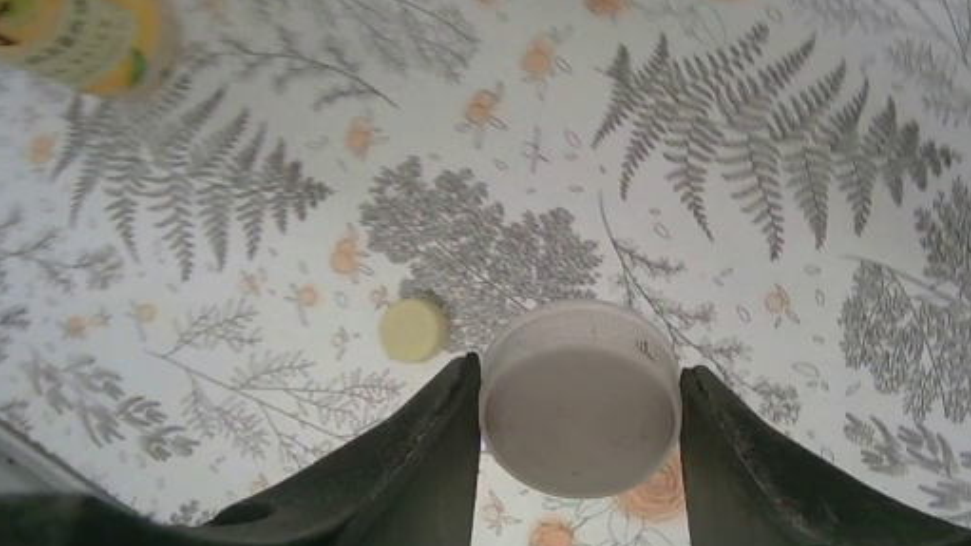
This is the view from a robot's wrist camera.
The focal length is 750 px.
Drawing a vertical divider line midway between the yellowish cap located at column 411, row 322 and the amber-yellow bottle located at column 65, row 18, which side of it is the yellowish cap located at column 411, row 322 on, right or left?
right
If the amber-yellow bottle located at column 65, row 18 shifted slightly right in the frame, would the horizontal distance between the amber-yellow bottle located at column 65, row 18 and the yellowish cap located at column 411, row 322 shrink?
yes
